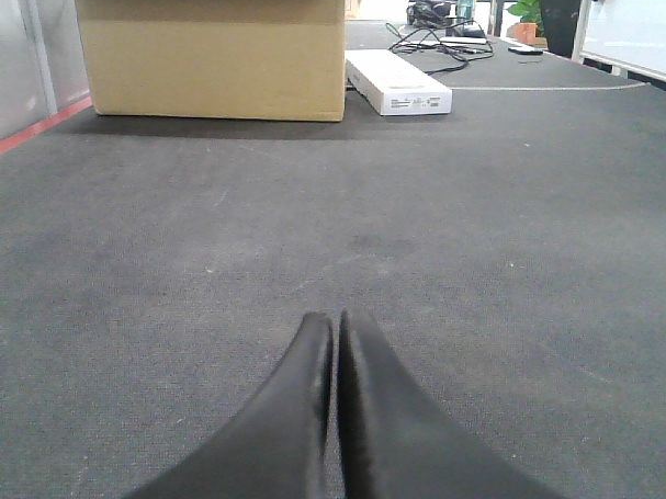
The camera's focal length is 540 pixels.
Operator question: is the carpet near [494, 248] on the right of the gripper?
yes
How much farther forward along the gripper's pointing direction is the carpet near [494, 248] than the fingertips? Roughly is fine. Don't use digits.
thirty-nine centimetres
